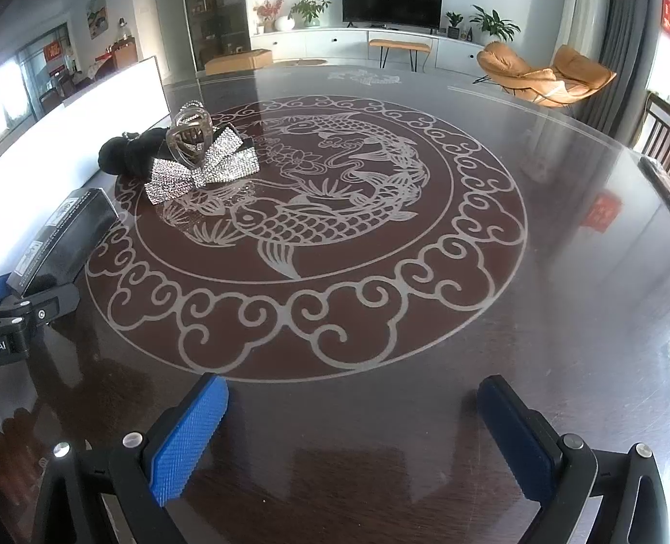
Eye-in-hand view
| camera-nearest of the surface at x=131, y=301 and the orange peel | not in the image |
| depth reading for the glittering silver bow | 19.2 centimeters |
